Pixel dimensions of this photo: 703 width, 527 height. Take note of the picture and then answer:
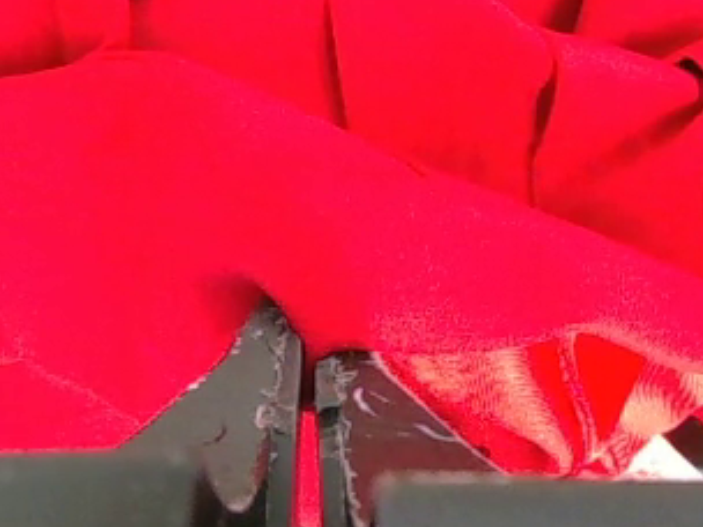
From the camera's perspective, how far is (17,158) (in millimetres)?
178

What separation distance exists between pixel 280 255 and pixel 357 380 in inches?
1.74

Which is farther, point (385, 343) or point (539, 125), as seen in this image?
point (539, 125)

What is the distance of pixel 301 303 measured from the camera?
13.7 centimetres

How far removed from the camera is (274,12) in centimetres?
22.2

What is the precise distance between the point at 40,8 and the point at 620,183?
0.505ft

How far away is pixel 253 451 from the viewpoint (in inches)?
3.33

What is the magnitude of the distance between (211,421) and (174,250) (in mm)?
76

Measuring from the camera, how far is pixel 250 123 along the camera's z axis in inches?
6.71

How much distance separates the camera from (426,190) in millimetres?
164

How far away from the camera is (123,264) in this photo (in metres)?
0.17

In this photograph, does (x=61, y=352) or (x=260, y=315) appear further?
(x=61, y=352)

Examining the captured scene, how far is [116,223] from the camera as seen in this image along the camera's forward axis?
168 millimetres

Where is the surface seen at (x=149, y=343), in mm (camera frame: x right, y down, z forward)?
(-38, 15, 168)

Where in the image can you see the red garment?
(278, 98)

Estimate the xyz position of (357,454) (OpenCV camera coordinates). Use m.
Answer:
(0.000, 0.018, 0.086)

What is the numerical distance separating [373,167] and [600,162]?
0.09 metres

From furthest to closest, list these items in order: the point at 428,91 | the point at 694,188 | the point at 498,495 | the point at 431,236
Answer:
the point at 694,188
the point at 428,91
the point at 431,236
the point at 498,495
